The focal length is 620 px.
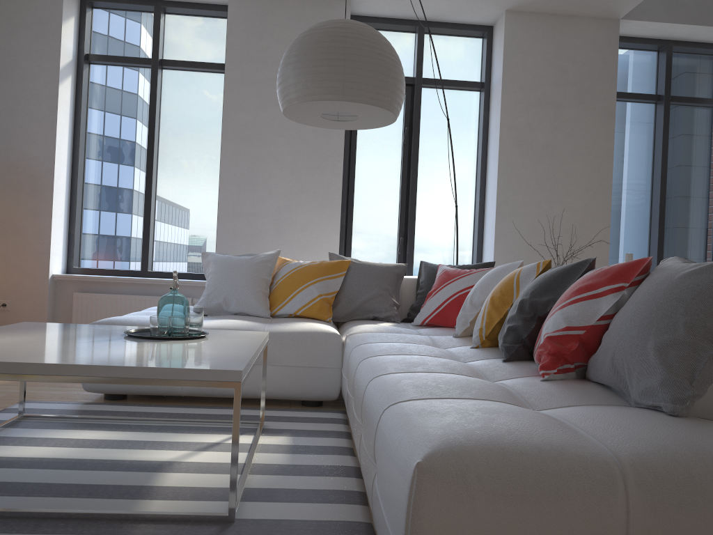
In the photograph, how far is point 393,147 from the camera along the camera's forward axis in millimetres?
5596

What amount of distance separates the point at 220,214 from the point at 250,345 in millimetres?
2889

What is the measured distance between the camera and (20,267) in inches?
193

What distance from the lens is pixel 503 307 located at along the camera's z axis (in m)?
2.71

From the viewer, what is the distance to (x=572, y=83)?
17.2ft

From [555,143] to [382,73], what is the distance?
3.02 m

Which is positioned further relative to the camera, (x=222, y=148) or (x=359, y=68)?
(x=222, y=148)

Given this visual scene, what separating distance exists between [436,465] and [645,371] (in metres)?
0.74

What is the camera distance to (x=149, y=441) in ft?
8.23

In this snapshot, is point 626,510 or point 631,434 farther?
point 631,434

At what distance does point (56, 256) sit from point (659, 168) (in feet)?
17.5

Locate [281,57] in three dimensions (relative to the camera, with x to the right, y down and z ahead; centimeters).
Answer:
(-61, -172, 506)

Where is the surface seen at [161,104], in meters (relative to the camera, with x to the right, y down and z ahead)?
(-1.72, -1.43, 5.45)

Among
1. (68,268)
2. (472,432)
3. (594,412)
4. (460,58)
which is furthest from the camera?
(460,58)

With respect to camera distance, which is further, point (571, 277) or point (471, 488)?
point (571, 277)

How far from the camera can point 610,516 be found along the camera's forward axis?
113 centimetres

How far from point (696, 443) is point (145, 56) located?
17.7ft

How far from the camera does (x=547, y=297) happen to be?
2317mm

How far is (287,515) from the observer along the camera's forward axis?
72.0 inches

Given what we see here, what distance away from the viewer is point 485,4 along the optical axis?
511 centimetres

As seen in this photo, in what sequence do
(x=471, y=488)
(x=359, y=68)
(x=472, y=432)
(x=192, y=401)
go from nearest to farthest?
(x=471, y=488), (x=472, y=432), (x=359, y=68), (x=192, y=401)

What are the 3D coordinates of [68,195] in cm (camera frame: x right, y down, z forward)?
(-244, -61, 523)

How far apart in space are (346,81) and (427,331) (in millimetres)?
1467
